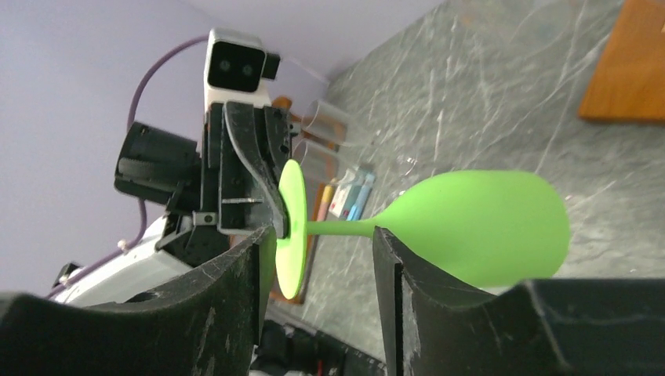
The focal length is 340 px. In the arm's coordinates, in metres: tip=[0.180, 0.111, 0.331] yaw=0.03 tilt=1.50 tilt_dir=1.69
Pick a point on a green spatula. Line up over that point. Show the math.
Green spatula: at (478, 219)
Where the gripper would land: (625, 323)
Offset right in the picture ≈ 0.019 m (measured in the arm's xy plane; from this camera angle, the point appears left of the landing spot)
Offset up in the picture ≈ 0.025 m
Picture right, in the arm's axes = (cos(yaw), sin(yaw)) = (cos(0.03), sin(0.03)) = (1.000, 0.030)
Picture up, in the arm's axes = (-sin(yaw), cos(yaw)) = (-0.030, 1.000)
Move = offset right * picture right + offset up * picture up = 0.019 * (1.000, 0.030) + 0.025 * (-0.030, 1.000) = (0.018, 0.026) m
Target = tip + move = (0.180, 0.111) + (0.018, 0.026) = (0.198, 0.137) m
Length of the move = sqrt(0.018^2 + 0.026^2) = 0.032 m
Lined up before moving (within 0.02 m)? 0.032 >= 0.02, so no
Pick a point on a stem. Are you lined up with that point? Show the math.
Stem: at (328, 227)
Where the gripper would land: (625, 323)
Offset right in the picture ≈ -0.030 m
Offset up in the picture ≈ 0.020 m
Picture right, in the arm's axes = (cos(yaw), sin(yaw)) = (cos(0.03), sin(0.03)) = (1.000, 0.030)
Picture up, in the arm's axes = (-sin(yaw), cos(yaw)) = (-0.030, 1.000)
Move = offset right * picture right + offset up * picture up = -0.030 * (1.000, 0.030) + 0.020 * (-0.030, 1.000) = (-0.031, 0.019) m
Target = tip + move = (0.180, 0.111) + (-0.031, 0.019) = (0.149, 0.130) m
Length of the move = sqrt((-0.031)^2 + 0.019^2) = 0.036 m
Lined up (within 0.02 m)? 0.036 >= 0.02, so no
